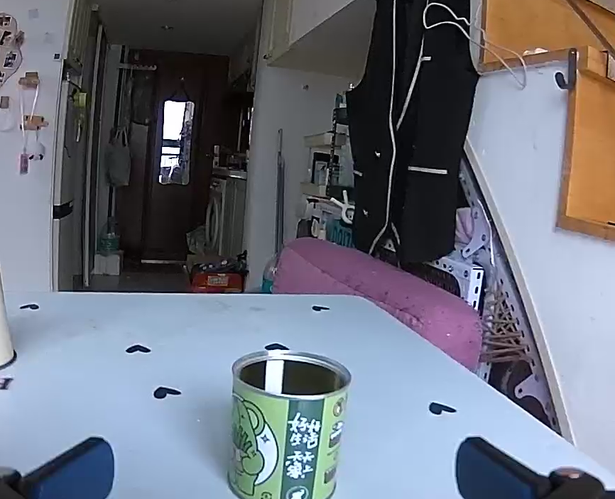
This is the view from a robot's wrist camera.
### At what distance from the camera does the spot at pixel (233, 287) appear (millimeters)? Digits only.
2797

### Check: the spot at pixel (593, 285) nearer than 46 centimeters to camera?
No.

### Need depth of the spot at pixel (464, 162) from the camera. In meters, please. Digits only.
0.934

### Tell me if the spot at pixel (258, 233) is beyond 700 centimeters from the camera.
No.

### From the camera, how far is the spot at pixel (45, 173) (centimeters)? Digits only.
240.8

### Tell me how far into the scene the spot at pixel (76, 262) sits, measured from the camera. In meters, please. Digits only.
3.219

